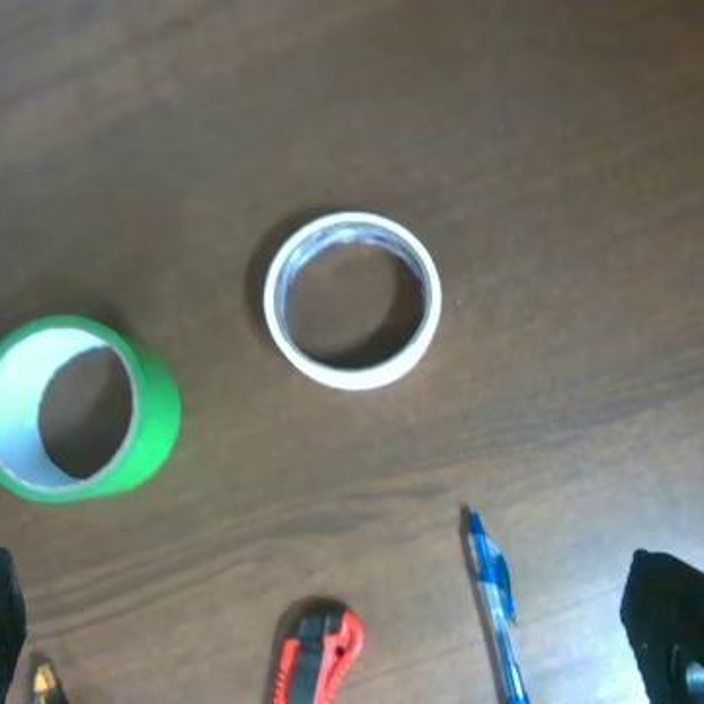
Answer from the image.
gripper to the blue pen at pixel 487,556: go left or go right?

Right

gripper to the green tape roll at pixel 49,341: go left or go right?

Left

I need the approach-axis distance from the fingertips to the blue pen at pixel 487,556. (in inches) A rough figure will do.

7 inches

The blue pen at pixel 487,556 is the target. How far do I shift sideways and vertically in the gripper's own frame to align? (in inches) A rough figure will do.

Right: 3 inches and down: 6 inches

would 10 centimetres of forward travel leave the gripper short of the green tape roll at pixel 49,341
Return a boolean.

True

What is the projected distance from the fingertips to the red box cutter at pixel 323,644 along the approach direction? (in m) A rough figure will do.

0.15 metres

